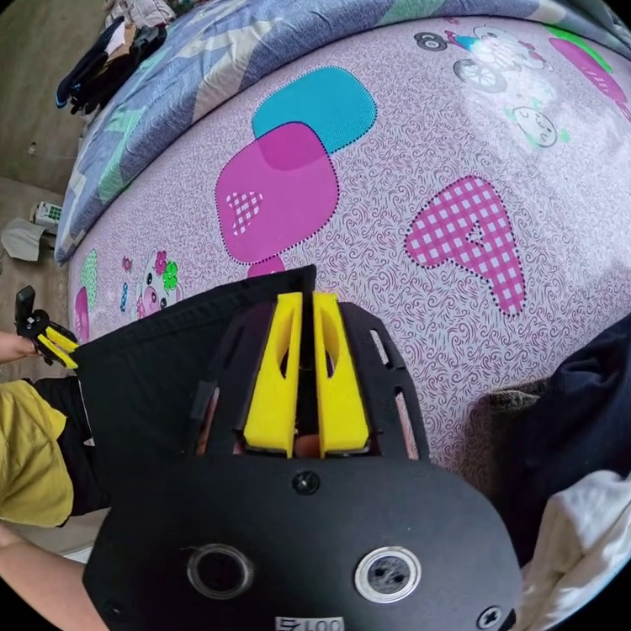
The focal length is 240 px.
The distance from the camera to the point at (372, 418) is 6.6 centimeters.
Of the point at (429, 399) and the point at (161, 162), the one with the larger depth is the point at (161, 162).
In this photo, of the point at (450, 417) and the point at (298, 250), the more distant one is the point at (298, 250).
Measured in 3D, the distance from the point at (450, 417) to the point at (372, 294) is 11.0 centimeters.
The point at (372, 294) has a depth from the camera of 17.3 centimeters.
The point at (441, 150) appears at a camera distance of 14.9 centimeters.
